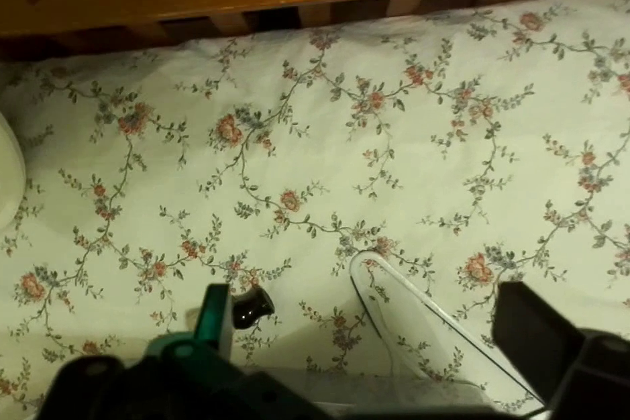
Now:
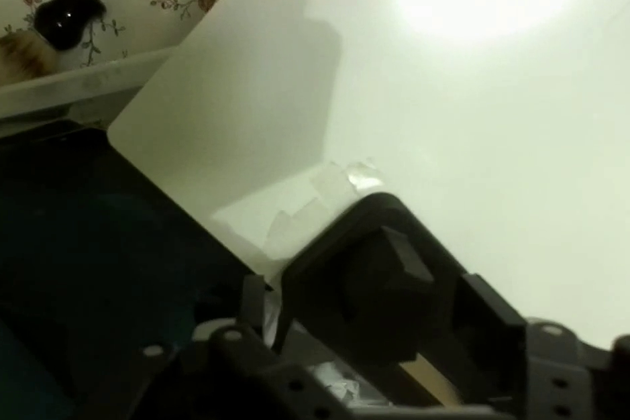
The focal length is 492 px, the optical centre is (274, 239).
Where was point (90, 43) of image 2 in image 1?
[256, 324]
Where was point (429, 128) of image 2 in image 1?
out of view
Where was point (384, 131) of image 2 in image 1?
out of view
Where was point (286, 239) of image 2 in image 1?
out of view
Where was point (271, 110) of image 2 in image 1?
out of view
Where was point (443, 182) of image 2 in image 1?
out of view
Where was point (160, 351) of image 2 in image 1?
on the gripper
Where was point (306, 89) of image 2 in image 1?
out of view
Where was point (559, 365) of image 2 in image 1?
on the gripper
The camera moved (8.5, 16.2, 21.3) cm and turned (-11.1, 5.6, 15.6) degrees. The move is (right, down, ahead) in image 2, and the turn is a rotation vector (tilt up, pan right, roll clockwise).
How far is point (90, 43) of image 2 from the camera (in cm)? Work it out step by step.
In image 1: (256, 324)
Lens distortion: small
Corrected for the turn = (256, 324) rotated by (11.1, -5.6, -15.6) degrees = (219, 237)
Shift in y = 237 - 43 = 194 px
Pixels from centre = 237 - 239 = -2 px
Depth = (focal length × move down - pixels from centre × move ahead) / shift = (492 × 16.2 - (-2) × 21.3) / 194 = (7970.4 - (-42.6)) / 194 = 8013 / 194 = 41.3 cm
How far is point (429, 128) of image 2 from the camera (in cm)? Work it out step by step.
In image 1: out of view, so can't triangulate
Depth ≈ 18.1 cm
